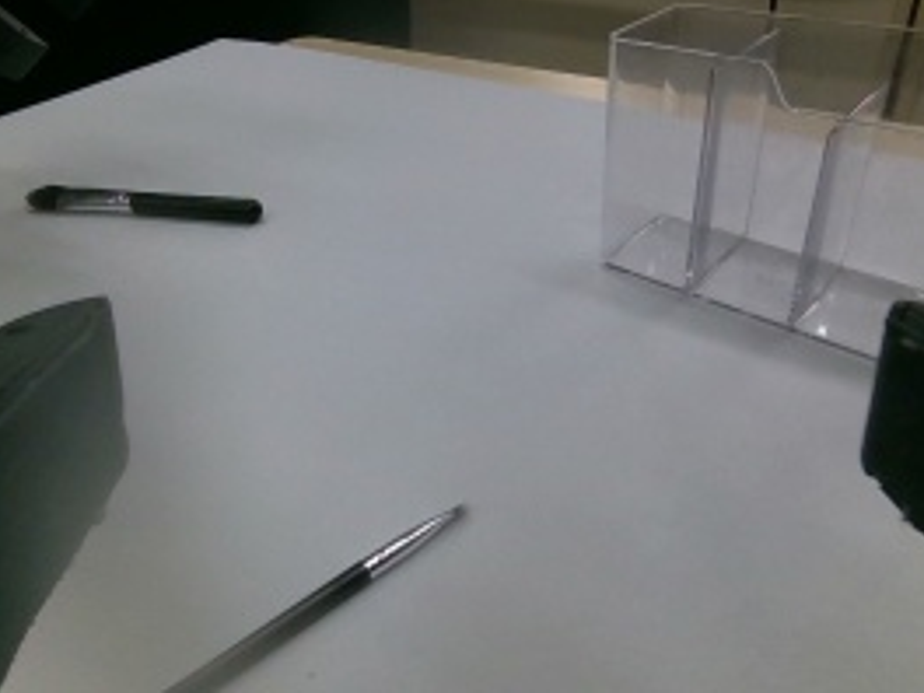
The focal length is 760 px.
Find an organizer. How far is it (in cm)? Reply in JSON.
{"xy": [813, 131], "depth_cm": 24.5}
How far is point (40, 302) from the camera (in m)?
0.343
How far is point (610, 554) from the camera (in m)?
0.210
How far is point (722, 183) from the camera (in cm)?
27.6
